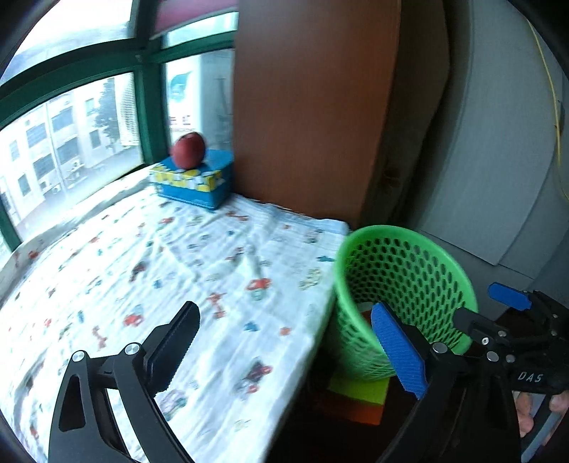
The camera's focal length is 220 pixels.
**More than 10 inches between the camera and the spot at [328, 367]? Answer yes or no.**
yes

**More than 30 inches between the camera and the spot at [330, 120]? Answer yes or no.**
no

**More than 6.4 inches between the camera and the spot at [106, 310]? Answer yes or no.**
yes

